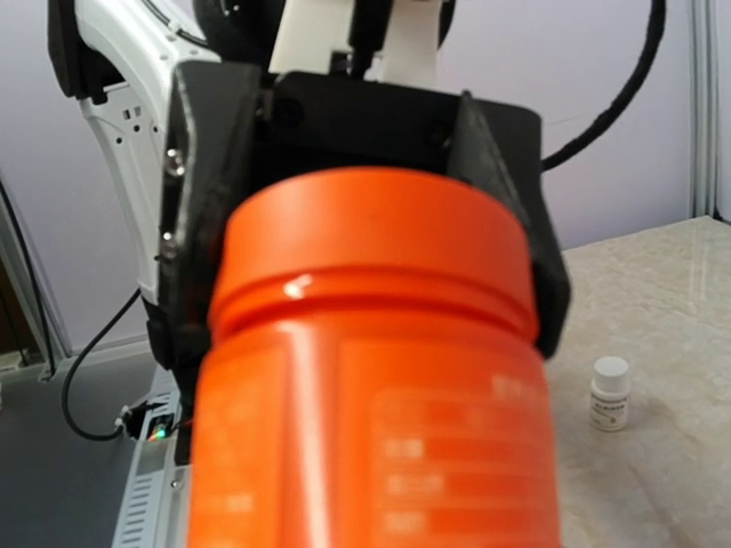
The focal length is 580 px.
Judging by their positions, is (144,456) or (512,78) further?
(512,78)

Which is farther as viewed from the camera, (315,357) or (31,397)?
(31,397)

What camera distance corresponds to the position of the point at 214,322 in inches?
3.32

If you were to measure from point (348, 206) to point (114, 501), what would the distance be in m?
0.527

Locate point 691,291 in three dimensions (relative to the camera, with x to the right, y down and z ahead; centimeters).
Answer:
(40.0, 2.1, 64.5)

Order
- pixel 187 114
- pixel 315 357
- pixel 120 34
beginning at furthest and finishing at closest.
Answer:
pixel 120 34
pixel 187 114
pixel 315 357

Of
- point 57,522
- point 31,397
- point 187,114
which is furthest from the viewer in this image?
point 31,397

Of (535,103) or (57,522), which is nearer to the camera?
(57,522)

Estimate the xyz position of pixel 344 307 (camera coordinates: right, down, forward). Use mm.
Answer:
(-2, 4, 66)

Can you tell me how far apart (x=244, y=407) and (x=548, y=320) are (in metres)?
0.052

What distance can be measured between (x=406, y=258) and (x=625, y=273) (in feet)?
2.407

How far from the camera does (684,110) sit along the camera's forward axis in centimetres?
82.6

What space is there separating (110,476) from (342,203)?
0.559m

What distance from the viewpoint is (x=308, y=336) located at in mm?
64

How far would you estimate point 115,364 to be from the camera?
2.436 ft

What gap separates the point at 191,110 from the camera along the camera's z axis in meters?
0.112

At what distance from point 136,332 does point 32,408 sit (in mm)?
181

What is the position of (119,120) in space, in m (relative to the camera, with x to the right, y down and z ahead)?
(-0.197, -0.126, 0.449)

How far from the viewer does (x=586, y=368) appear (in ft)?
1.829

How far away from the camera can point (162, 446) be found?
560 millimetres

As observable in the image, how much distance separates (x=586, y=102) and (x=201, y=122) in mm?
803

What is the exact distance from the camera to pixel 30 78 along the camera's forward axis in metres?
0.651

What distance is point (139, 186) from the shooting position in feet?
1.551
